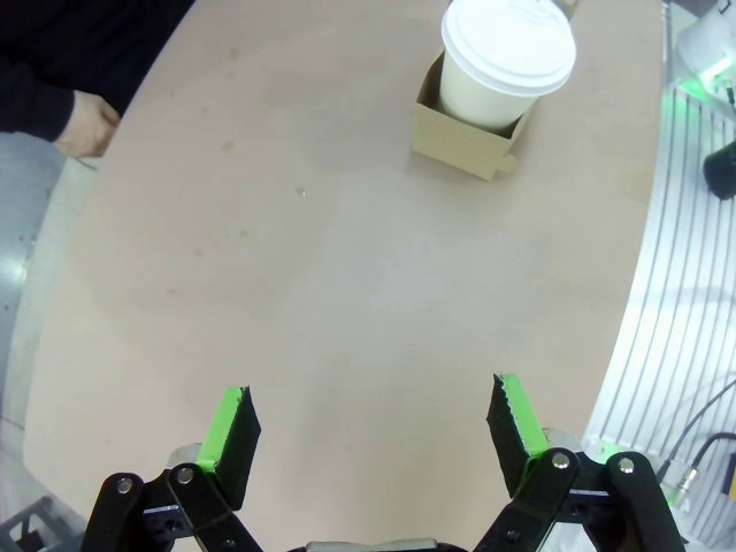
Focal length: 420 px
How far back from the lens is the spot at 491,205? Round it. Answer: about 39 cm
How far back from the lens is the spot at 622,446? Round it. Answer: about 49 cm
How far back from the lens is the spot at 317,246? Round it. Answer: about 39 cm
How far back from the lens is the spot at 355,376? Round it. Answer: about 38 cm
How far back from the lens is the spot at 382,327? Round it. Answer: about 38 cm
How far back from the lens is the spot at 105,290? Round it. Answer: about 40 cm
